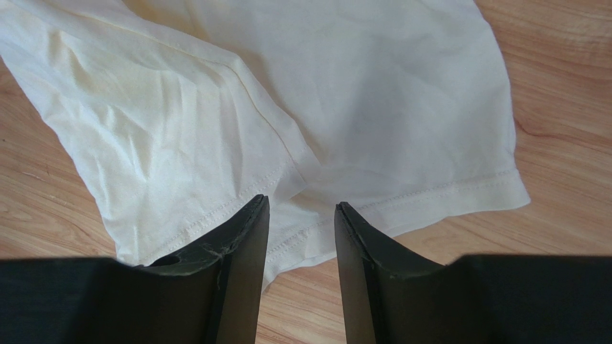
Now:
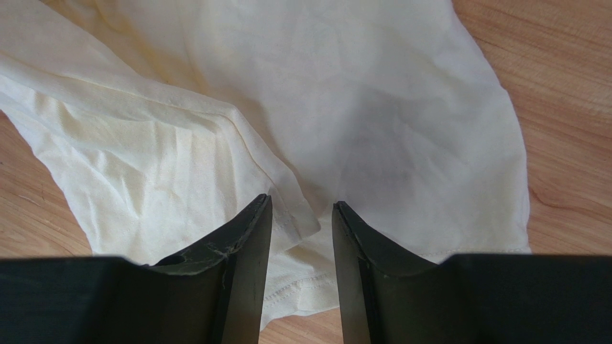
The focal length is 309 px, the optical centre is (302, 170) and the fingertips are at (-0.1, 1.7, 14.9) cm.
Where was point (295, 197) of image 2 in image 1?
[298, 145]
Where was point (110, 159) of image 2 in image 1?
[119, 117]
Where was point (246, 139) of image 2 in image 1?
[249, 90]
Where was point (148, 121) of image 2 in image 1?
[157, 70]
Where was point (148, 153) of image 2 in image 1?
[155, 110]
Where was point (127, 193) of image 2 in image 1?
[135, 154]
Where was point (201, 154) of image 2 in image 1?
[206, 109]
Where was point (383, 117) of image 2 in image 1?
[376, 59]
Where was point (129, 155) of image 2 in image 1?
[137, 113]
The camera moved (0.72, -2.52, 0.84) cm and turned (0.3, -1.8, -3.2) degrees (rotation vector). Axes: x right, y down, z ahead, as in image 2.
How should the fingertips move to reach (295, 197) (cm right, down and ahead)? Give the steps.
In image 1: (298, 145)
Lens distortion: small
Corrected for the turn = (298, 145) rotated by (-0.3, 1.8, 3.2) degrees = (309, 147)
Shift in y = 147 - 197 = -50 px
Pixels from centre = 147 - 170 = -23 px
Depth = (focal length * move down - pixels from centre * move ahead) / shift = (309 * (-2.52) - (-23) * 0.84) / (-50) = (-778.68 - (-19.32)) / (-50) = -759.36 / (-50) = 15.2 cm
Right of the camera = (x - centre x) * depth / focal length = (295 - 302) * 15.2 / 309 = -0.3 cm
Down from the camera = (y - centre y) * depth / focal length = (197 - 170) * 15.2 / 309 = 1.3 cm
From the fingertips = (right, down, depth) - fingertips = (-0.3, 1.3, 15.2) - (-0.1, 1.7, 14.9) = (-0.2, -0.4, 0.3) cm
Would closing now pinch that exact spot? yes
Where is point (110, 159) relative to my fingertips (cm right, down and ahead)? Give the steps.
In image 1: (119, 117)
Lens distortion: small
Corrected for the turn = (119, 117) rotated by (-0.3, 1.8, 3.2) degrees = (135, 110)
Shift in y = 110 - 159 = -49 px
Pixels from centre = 110 - 170 = -60 px
Depth = (focal length * move down - pixels from centre * move ahead) / shift = (309 * (-2.52) - (-60) * 0.84) / (-49) = (-778.68 - (-50.4)) / (-49) = -728.28 / (-49) = 14.9 cm
Right of the camera = (x - centre x) * depth / focal length = (110 - 302) * 14.9 / 309 = -9.3 cm
Down from the camera = (y - centre y) * depth / focal length = (159 - 170) * 14.9 / 309 = -0.5 cm
From the fingertips = (right, down, depth) - fingertips = (-9.3, -0.5, 14.9) - (-0.1, 1.7, 14.9) = (-9.2, -2.2, 0.0) cm
Would closing now pinch that exact spot? no
